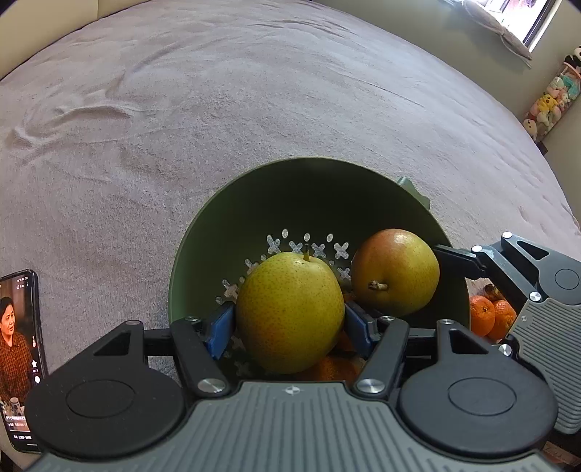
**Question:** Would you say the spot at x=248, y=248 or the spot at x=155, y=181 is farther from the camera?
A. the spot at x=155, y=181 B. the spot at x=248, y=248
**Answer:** A

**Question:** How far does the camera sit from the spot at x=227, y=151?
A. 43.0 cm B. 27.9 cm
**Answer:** B

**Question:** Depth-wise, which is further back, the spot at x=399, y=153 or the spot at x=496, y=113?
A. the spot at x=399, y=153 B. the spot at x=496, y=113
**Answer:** B

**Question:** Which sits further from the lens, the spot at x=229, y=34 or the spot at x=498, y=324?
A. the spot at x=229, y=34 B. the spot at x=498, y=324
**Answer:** A

